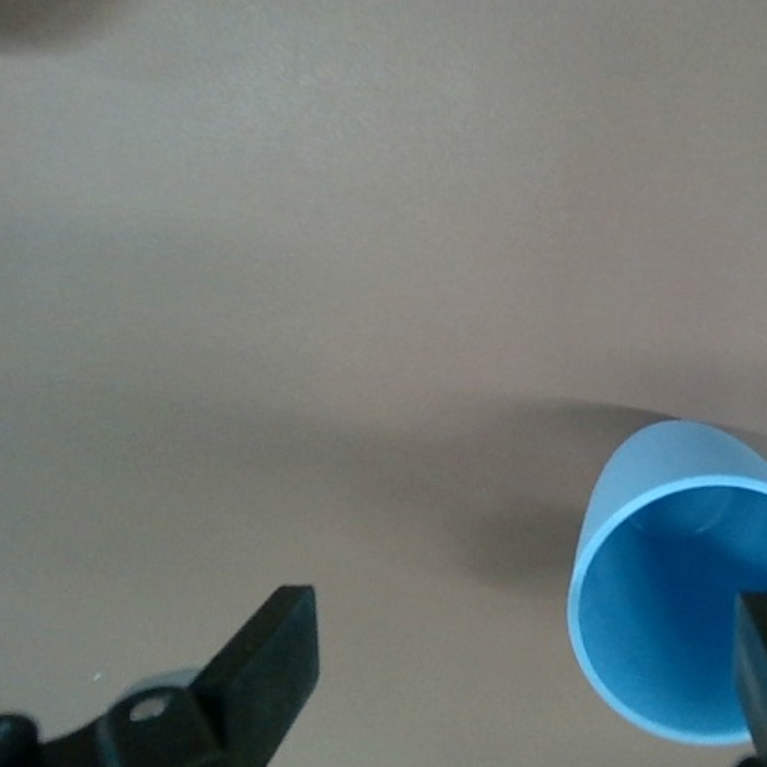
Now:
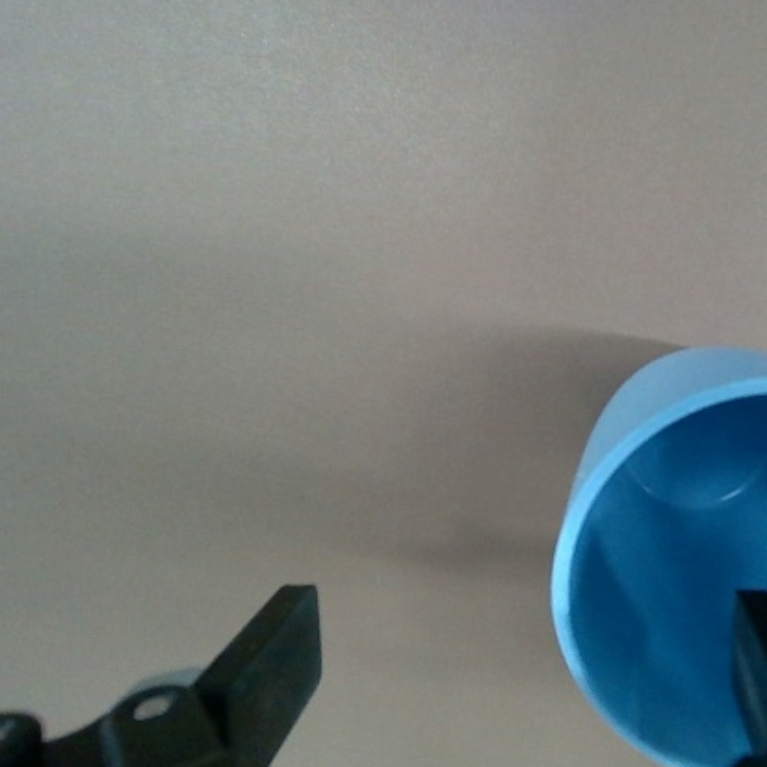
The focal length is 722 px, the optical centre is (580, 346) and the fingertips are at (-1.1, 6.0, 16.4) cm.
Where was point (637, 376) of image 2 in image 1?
[632, 441]
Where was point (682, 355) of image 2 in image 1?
[668, 428]
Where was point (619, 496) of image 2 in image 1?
[619, 535]
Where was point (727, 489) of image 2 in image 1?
[700, 521]
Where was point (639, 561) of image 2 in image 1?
[631, 581]
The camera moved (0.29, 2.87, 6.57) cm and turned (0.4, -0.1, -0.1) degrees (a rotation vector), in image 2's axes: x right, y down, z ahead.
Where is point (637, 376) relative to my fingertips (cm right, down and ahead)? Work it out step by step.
In image 1: (632, 441)
Lens distortion: small
With the camera's turn undone = (632, 441) rotated by (-0.4, 0.1, 0.1) degrees = (633, 446)
Parallax in y = 446 - 376 = 70 px
Pixels from centre = 446 - 346 = 100 px
Depth = (focal length × move down - pixels from centre × move ahead) / parallax = (722 × 2.87 - 100 × 6.57) / 70 = (2072.14 - 657) / 70 = 1415.14 / 70 = 20.2 cm
Right of the camera = (x - centre x) × depth / focal length = (637 - 580) × 20.2 / 722 = 1.6 cm
Down from the camera = (y - centre y) × depth / focal length = (376 - 346) × 20.2 / 722 = 0.8 cm
From the fingertips = (right, down, depth) - fingertips = (1.6, 0.8, 20.2) - (-1.1, 6.0, 16.4) = (2.7, -5.2, 3.8) cm
Would closing now pinch that exact spot? no
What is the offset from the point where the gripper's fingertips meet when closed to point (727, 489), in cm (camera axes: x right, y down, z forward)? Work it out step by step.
In image 1: (700, 521)
Lens distortion: small
With the camera's turn undone = (700, 521) rotated by (-0.4, 0.1, 0.1) degrees = (701, 527)
Parallax in y = 527 - 489 = 38 px
Pixels from centre = 527 - 346 = 181 px
Depth = (focal length × move down - pixels from centre × move ahead) / parallax = (722 × 2.87 - 181 × 6.57) / 38 = (2072.14 - 1189.17) / 38 = 882.97 / 38 = 23.2 cm
Right of the camera = (x - centre x) × depth / focal length = (727 - 580) × 23.2 / 722 = 4.7 cm
Down from the camera = (y - centre y) × depth / focal length = (489 - 346) × 23.2 / 722 = 4.6 cm
From the fingertips = (right, down, depth) - fingertips = (4.7, 4.6, 23.2) - (-1.1, 6.0, 16.4) = (5.8, -1.4, 6.8) cm
Would closing now pinch that exact spot? no
